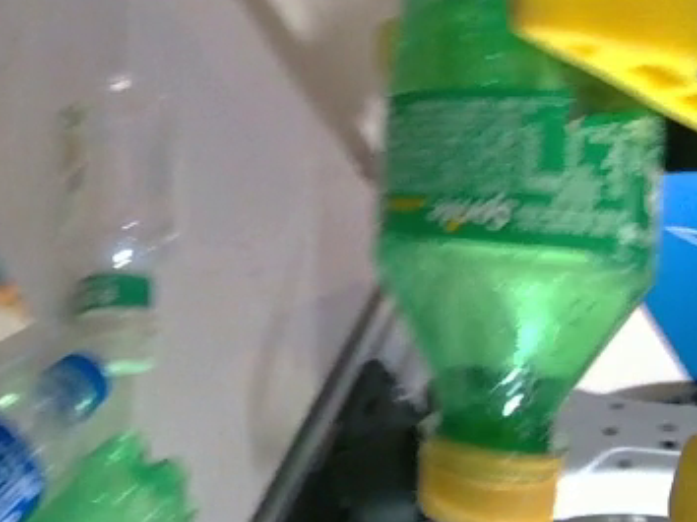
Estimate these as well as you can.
Prompt: Working up from the photo's lower edge, would the yellow cap at x=481, y=491 be met later than the green bottle at x=520, y=170?
Response: no

Prompt: Which way should the green bottle at x=520, y=170 slide to get farther from the centre of the photo, right or left?
Response: right

Prompt: Where would you grab the yellow cap at x=481, y=491, its right or left side, to pull it in toward the middle of the image?
Response: left

